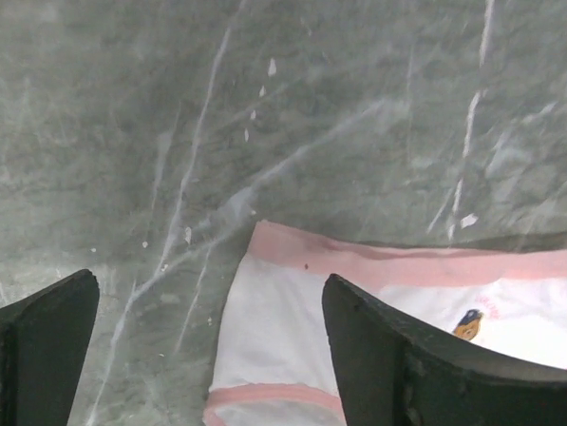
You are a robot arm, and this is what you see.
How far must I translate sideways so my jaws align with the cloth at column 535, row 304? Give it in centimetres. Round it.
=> 18 right
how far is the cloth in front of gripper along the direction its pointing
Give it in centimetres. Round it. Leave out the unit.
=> 3
